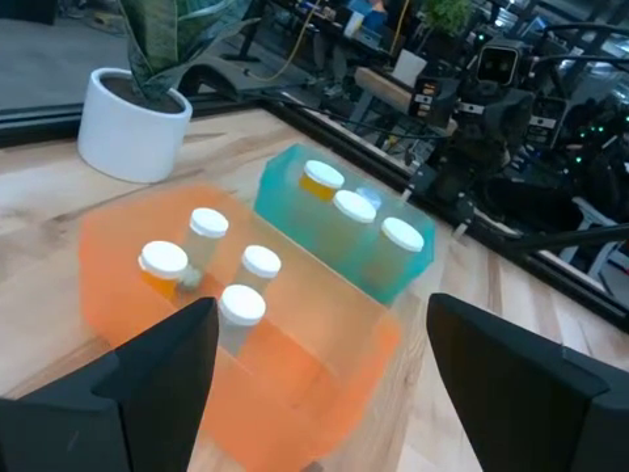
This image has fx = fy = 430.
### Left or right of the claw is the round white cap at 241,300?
left

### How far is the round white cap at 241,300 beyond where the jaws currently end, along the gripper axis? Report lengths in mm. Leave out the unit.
120

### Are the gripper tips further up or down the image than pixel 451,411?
up

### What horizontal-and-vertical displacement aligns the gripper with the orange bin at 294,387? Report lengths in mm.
left: 2 / down: 143

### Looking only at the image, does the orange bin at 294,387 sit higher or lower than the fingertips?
lower

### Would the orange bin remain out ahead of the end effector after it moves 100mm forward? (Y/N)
Y

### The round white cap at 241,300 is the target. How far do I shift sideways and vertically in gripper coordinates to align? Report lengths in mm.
left: 33 / down: 60

